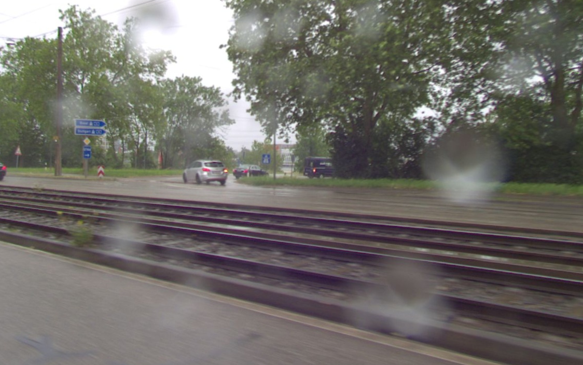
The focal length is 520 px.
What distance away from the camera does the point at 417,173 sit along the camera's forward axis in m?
33.5

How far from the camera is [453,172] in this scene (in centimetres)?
2982

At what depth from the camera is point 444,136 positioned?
31.4 m

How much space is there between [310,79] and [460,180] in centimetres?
1009

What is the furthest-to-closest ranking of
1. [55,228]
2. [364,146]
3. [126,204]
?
[364,146]
[126,204]
[55,228]

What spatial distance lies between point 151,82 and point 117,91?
860cm

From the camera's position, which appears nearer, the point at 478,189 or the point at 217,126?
the point at 478,189

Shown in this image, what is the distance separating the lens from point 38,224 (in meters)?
11.8

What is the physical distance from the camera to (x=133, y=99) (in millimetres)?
50522

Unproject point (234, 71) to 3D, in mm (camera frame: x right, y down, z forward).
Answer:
(-3815, -7126, 33650)

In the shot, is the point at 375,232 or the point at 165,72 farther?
the point at 165,72

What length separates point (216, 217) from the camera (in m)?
13.2

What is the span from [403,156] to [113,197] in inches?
812

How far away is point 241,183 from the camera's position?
118 ft

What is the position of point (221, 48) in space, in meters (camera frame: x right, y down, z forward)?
(-4.58, -8.47, 32.92)

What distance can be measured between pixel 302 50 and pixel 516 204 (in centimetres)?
1898

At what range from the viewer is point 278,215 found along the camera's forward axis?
12929 mm

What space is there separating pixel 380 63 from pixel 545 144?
30.6 feet

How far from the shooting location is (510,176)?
91.8ft

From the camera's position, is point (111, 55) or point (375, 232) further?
point (111, 55)

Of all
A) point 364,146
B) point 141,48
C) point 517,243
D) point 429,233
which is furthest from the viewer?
point 141,48

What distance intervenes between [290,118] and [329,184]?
37.8 feet

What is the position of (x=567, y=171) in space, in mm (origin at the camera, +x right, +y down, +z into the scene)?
(13171, -591, 26119)
